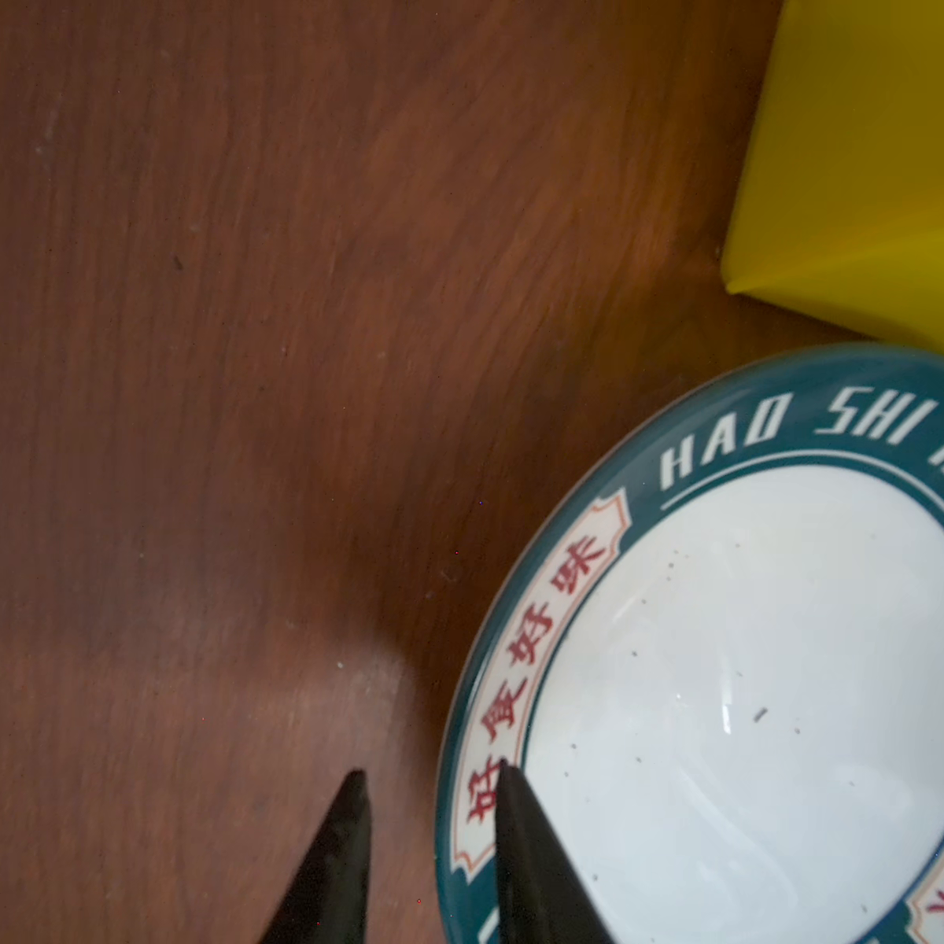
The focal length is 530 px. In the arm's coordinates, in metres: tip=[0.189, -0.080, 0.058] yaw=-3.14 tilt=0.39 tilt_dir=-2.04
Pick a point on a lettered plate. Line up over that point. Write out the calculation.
Lettered plate: at (798, 680)
Spot straight below the gripper: (396, 668)
Offset right in the picture: about 0.114 m
Offset up in the picture: about -0.007 m
Picture right, in the arm's axes = (cos(yaw), sin(yaw)) = (cos(-3.14), sin(-3.14)) = (-1.000, -0.002)
Picture up, in the arm's axes = (-sin(yaw), cos(yaw)) = (0.002, -1.000)
Move = offset right * picture right + offset up * picture up = 0.114 * (-1.000, -0.002) + (-0.007) * (0.002, -1.000) = (-0.114, 0.007) m
New position = tip + move = (0.189, -0.080) + (-0.114, 0.007) = (0.075, -0.073) m
Distance to move = sqrt((-0.114)^2 + 0.007^2) = 0.114 m
Lined up to begin with (within 0.02 m)? 0.114 >= 0.02, so no
